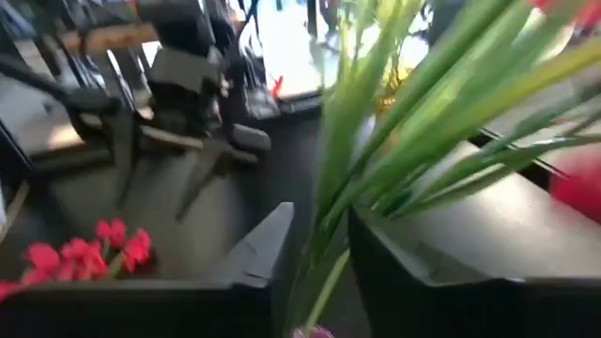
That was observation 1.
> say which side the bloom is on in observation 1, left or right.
left
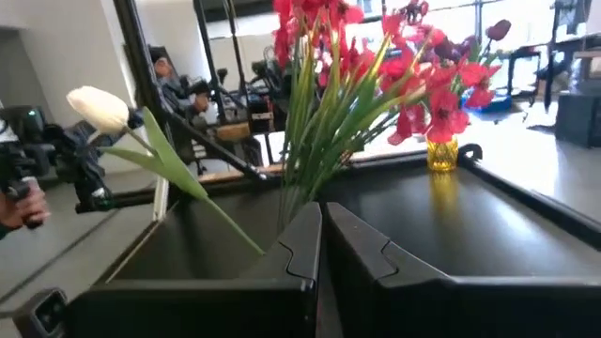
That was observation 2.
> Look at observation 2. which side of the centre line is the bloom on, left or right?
left
